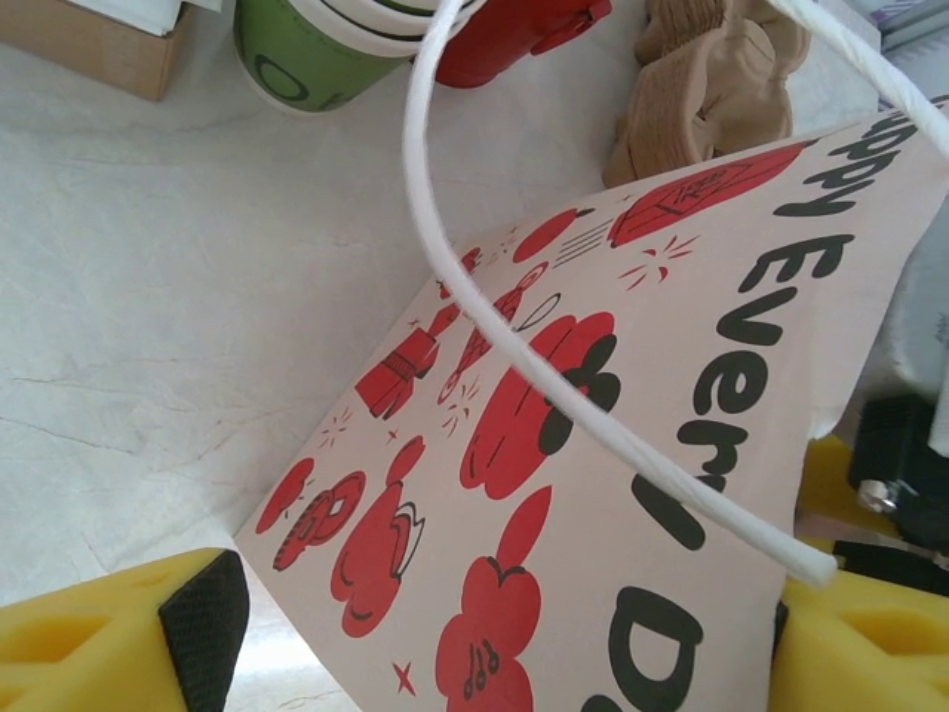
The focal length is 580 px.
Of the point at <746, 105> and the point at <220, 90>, the point at <746, 105> is higher.
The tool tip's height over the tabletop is 22.2cm.
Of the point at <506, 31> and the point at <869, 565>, the point at <506, 31> is lower.
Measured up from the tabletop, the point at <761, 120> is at 7.6cm.
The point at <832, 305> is 25.6cm above the tabletop.
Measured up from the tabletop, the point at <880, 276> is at 26.1cm.
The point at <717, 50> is 7.9cm above the tabletop.
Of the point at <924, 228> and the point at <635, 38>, the point at <924, 228> is higher.
